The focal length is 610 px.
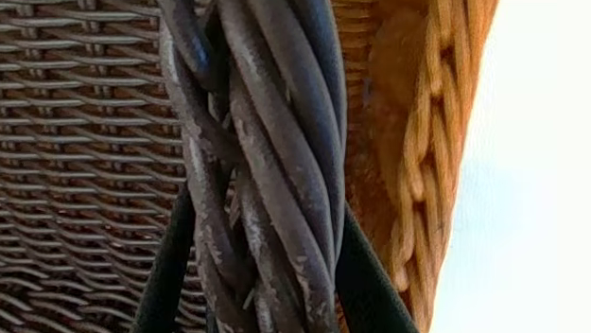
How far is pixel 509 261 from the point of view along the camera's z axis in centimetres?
28.9

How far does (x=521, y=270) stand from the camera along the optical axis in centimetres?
28.8

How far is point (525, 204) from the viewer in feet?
0.924

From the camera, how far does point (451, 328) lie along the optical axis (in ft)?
1.001

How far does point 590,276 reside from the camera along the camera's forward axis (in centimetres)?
28.1

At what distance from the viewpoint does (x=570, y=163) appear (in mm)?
273

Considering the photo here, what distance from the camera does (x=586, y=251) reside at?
0.915 feet
